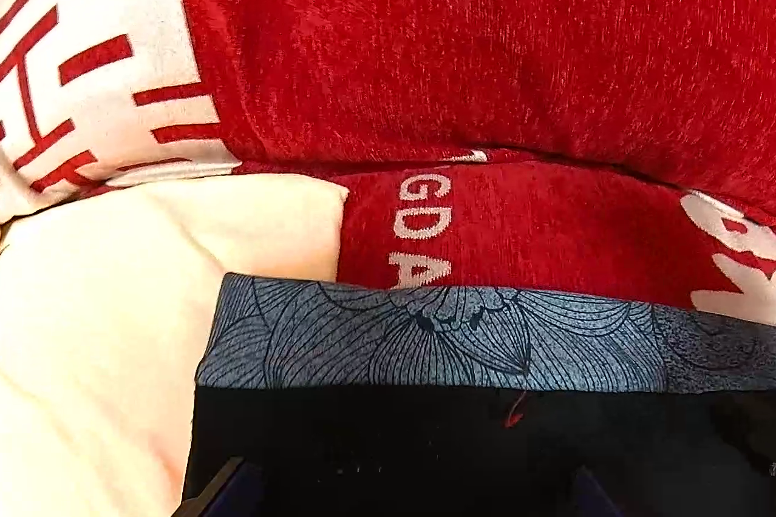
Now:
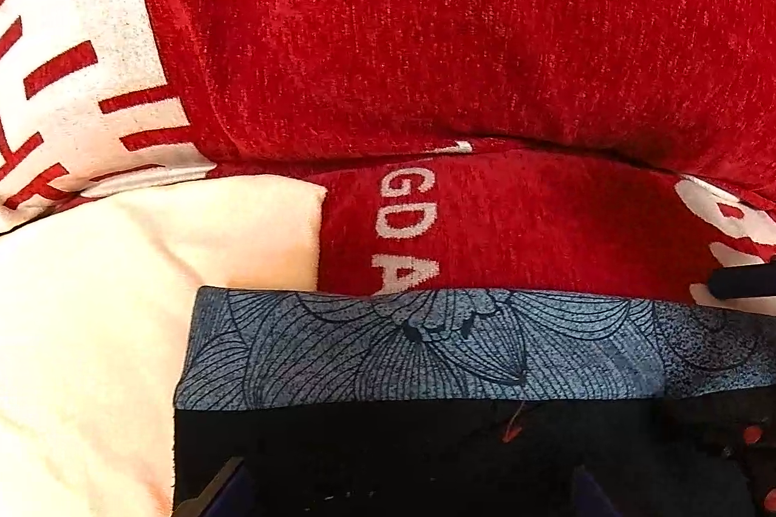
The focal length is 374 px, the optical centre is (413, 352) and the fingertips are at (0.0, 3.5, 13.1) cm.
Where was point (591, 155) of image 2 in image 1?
[599, 168]
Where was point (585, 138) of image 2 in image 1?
[593, 151]
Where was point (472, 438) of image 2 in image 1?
[478, 424]
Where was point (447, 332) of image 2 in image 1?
[457, 324]
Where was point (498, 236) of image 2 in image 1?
[508, 240]
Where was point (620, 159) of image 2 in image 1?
[627, 173]
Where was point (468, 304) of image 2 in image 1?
[477, 300]
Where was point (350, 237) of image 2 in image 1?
[368, 236]
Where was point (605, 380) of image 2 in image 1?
[605, 373]
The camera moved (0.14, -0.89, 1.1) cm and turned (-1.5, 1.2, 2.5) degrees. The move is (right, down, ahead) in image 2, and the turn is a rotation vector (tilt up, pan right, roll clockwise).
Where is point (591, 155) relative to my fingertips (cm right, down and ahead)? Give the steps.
In image 1: (599, 168)
Lens distortion: too large to triangulate
Estimated depth ≈ 21.0 cm
Right of the camera ≈ 12.2 cm
Down from the camera ≈ -13.6 cm
From the fingertips = (right, down, depth) − fingertips = (12.2, -13.6, 21.0) − (0.0, 3.5, 13.1) = (12.2, -17.1, 7.9) cm
If I closed now, would that point be between the fingertips? no
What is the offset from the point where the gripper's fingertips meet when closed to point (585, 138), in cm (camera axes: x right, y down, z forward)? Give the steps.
In image 1: (593, 151)
Lens distortion: too large to triangulate
Estimated depth ≈ 17.8 cm
Right of the camera ≈ 10.1 cm
Down from the camera ≈ -12.7 cm
From the fingertips = (right, down, depth) − fingertips = (10.1, -12.7, 17.8) − (0.0, 3.5, 13.1) = (10.1, -16.2, 4.7) cm
If I closed now, would that point be between the fingertips? no
